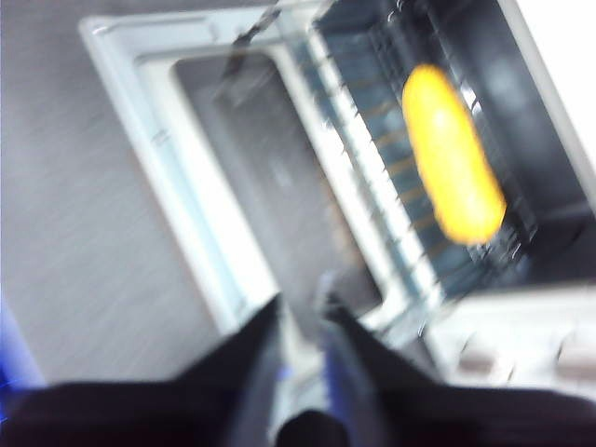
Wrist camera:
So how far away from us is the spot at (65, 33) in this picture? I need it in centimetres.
The distance between the camera and the spot at (65, 33) comes out to 29.0cm.
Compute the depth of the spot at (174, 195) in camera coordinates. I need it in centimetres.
The spot at (174, 195) appears at a camera distance of 26.8cm.
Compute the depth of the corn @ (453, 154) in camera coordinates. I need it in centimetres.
In camera coordinates, the corn @ (453, 154) has a depth of 29.1cm.
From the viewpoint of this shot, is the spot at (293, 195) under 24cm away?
no
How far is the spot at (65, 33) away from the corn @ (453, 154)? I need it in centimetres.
Going straight from the spot at (65, 33) to the corn @ (453, 154) covers 28.0cm.
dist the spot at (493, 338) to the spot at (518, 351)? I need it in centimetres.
The distance from the spot at (493, 338) to the spot at (518, 351) is 1.8cm.
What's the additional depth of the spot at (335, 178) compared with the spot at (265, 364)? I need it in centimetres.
Subtracting the depth of the spot at (265, 364) from that of the spot at (335, 178) gives 29.1cm.
